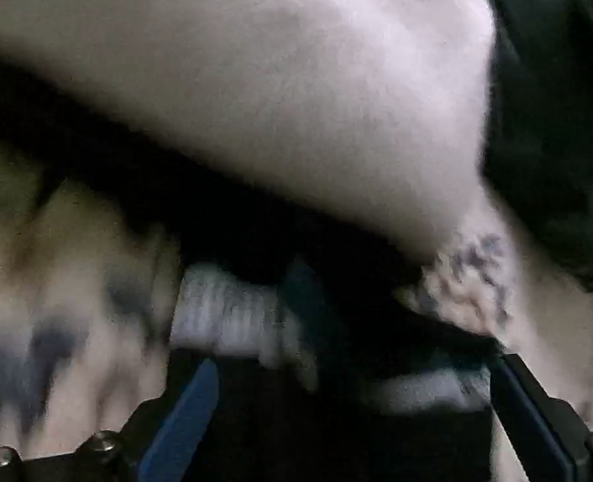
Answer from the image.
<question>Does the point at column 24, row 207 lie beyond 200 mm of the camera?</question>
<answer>nope</answer>
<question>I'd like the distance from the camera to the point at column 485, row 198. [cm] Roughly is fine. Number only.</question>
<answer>37</answer>
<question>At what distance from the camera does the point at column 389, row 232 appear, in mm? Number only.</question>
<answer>193</answer>
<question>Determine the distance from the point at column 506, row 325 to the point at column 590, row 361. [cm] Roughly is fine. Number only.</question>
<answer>42</answer>
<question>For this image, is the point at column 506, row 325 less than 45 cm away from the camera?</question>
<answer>yep</answer>
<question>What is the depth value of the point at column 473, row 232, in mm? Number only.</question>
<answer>340</answer>
